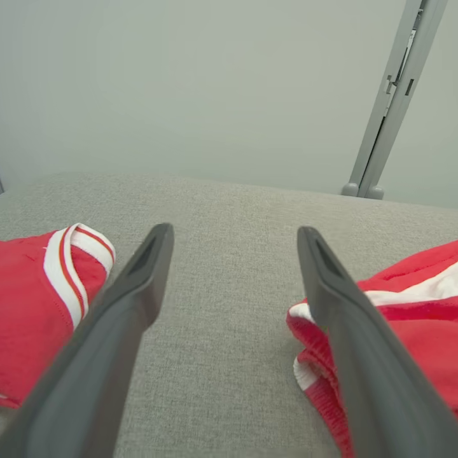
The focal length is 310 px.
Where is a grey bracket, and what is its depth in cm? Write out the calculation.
Pixel: (374, 147)
Endpoints: (378, 91), (409, 102)
Apparent span = sqrt((409 - 378)^2 + (102 - 91)^2) = 33 px
True span: about 7.3 cm
Depth = focal length * true span / apparent span = 310 * 7.3 / 33 = 68.6 cm
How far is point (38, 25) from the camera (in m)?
0.644
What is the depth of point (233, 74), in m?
0.675
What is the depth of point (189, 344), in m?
0.217
